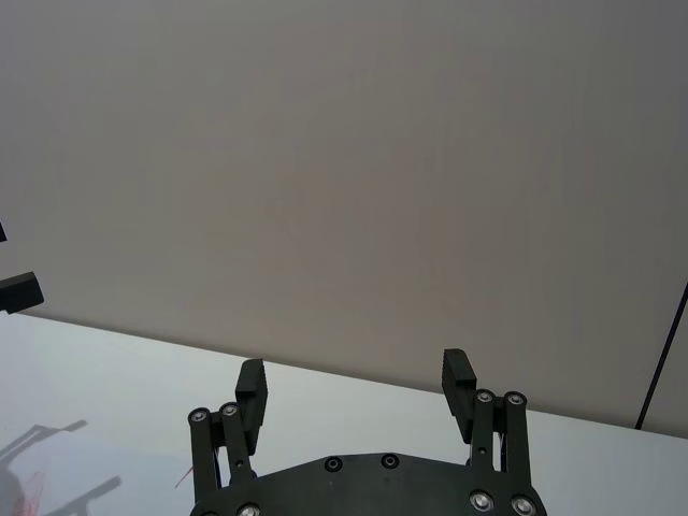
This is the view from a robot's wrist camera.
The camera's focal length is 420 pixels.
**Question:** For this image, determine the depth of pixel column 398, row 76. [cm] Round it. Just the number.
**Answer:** 36

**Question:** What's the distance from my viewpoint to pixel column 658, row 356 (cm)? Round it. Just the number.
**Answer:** 41

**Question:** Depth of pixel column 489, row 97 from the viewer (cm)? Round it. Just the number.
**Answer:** 36

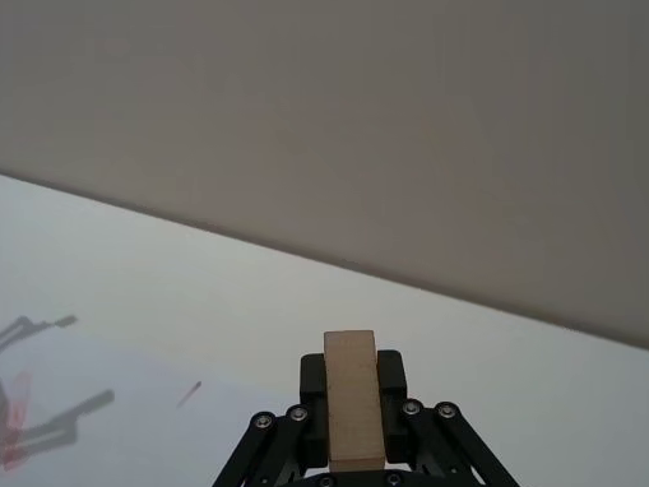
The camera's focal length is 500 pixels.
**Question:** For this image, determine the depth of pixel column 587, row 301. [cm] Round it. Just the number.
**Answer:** 39

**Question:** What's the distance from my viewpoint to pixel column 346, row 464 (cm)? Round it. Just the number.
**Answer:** 14

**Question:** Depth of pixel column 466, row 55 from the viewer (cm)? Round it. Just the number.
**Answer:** 32

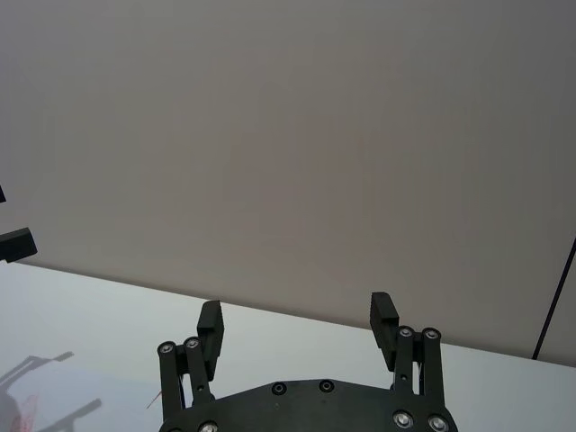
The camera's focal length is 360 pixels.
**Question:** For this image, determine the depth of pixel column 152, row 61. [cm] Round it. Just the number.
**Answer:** 40

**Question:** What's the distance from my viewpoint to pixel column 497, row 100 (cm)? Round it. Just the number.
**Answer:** 35

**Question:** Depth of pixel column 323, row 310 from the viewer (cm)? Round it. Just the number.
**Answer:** 47

